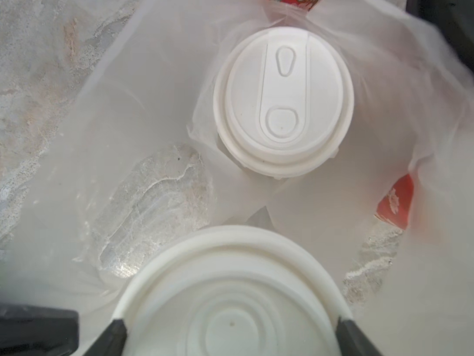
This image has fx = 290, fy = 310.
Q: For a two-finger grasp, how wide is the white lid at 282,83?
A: approx. 89 millimetres
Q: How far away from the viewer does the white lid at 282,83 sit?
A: approx. 181 millimetres
